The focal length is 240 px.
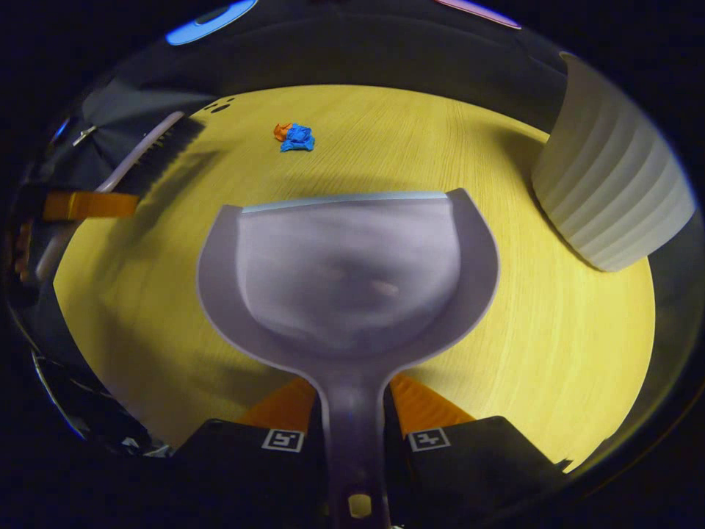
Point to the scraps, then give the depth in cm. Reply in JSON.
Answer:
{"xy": [295, 137], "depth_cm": 23.6}

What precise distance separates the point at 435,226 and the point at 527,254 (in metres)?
0.095

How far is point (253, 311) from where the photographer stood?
0.155 m

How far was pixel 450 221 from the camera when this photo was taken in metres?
0.169

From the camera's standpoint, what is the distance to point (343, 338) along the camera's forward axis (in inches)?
5.69

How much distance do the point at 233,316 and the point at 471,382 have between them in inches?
6.61

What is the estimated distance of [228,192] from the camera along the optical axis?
0.736 ft

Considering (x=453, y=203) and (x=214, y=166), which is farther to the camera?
(x=214, y=166)

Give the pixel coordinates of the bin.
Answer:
[605, 184]

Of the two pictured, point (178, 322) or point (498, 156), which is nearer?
point (178, 322)

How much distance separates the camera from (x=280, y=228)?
0.588 ft

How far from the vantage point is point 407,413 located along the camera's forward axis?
85 mm

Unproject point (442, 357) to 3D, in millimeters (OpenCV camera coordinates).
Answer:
(60, 69, 136)

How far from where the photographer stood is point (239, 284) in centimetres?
16.3

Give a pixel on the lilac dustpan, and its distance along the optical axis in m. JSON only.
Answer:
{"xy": [348, 272], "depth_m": 0.164}

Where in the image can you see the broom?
(158,150)

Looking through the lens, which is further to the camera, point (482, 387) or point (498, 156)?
point (498, 156)

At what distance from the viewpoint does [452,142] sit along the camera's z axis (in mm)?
246

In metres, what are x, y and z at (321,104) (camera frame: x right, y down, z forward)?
(-0.054, -0.313, 0.315)

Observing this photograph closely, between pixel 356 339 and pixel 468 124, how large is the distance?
377 millimetres

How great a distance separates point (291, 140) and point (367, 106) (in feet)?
0.549
